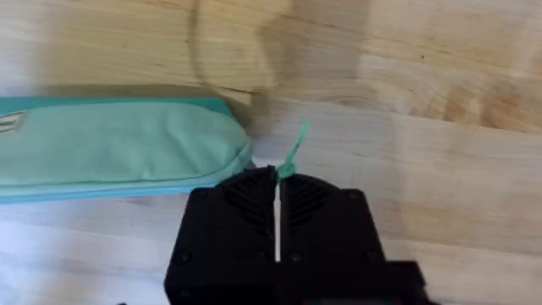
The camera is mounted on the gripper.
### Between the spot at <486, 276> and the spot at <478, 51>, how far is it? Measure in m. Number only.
0.264

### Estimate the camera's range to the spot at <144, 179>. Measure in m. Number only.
0.215

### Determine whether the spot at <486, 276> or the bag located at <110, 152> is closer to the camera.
bag located at <110, 152>

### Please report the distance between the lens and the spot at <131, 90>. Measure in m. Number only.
0.266

